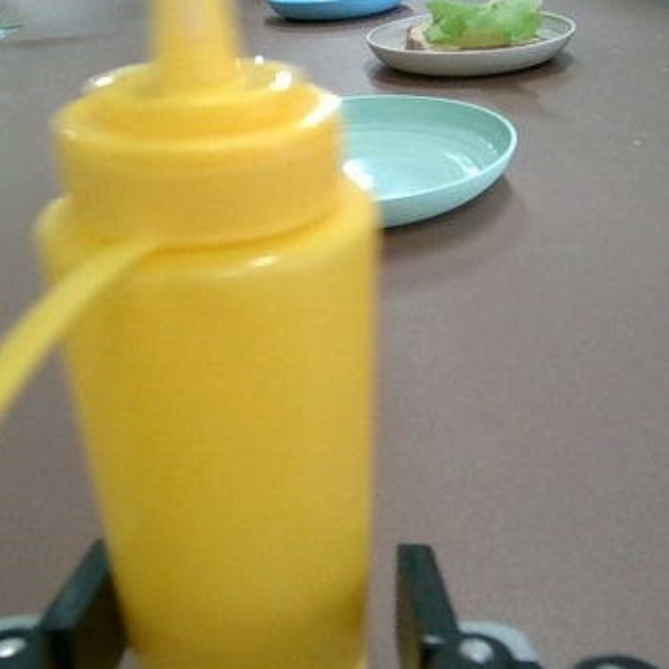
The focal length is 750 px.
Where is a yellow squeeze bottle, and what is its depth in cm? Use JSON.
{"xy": [222, 363], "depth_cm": 8.6}
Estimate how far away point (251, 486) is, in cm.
9.6
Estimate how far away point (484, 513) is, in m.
0.227
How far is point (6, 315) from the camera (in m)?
0.361
